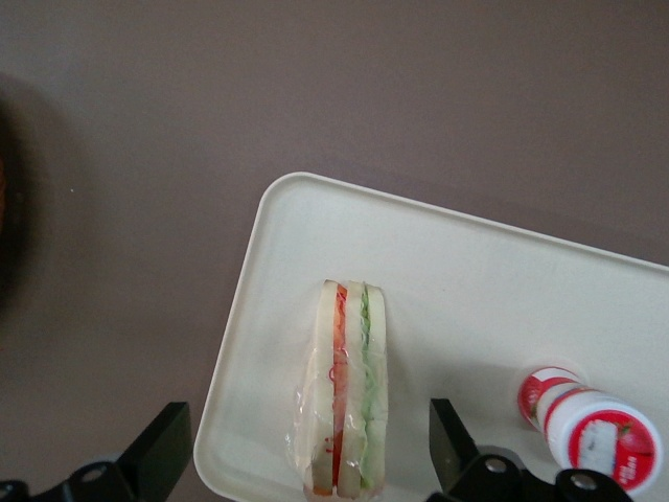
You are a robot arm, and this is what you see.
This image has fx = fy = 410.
Input: What is the depth value of the spot at (16,291)? Use a full sentence.
Output: The camera's distance to the spot at (16,291) comes out to 35.5 cm.
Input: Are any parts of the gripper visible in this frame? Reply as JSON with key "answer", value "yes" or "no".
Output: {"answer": "yes"}
Input: How far away does the tray at (470,272) sit from the point where this was shot? Use a full sentence.
Output: The z-distance from the camera to the tray at (470,272) is 30.8 cm.
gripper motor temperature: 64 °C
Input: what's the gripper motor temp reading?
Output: The gripper motor temperature is 64 °C.
Input: What's the z-distance of the spot at (599,49) from the camera? Use a full sentence.
Output: The spot at (599,49) appears at a camera distance of 30.2 cm.
Input: The spot at (276,160) and the spot at (378,327): which one is nearer to the camera? Use a full sentence.
Output: Comparing the spot at (276,160) with the spot at (378,327), the nearer to the camera is the spot at (378,327).
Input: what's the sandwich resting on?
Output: The sandwich is on the white tray.
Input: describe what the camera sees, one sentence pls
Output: A wrapped sandwich and some small red-and-white containers sit on a white tray on a grey-brown surface, with black gripper fingers at the bottom edge.
